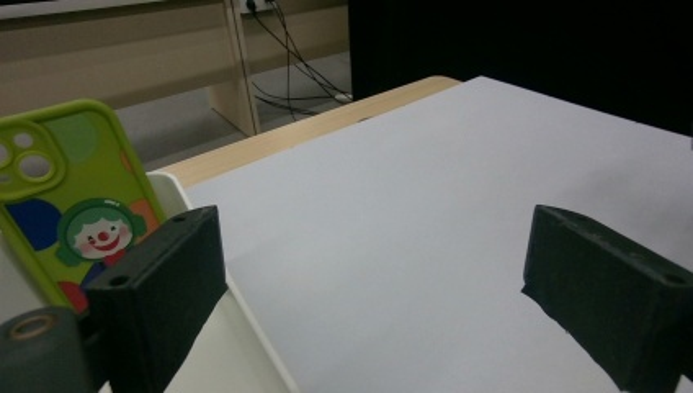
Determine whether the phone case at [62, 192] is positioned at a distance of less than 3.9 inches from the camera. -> nope
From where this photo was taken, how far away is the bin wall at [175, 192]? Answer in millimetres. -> 234 millimetres
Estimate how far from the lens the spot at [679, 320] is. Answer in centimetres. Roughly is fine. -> 6 centimetres
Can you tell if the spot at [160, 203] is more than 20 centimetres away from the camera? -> yep
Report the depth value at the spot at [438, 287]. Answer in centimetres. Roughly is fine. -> 28 centimetres
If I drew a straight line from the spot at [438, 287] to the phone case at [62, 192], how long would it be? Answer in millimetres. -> 257 millimetres
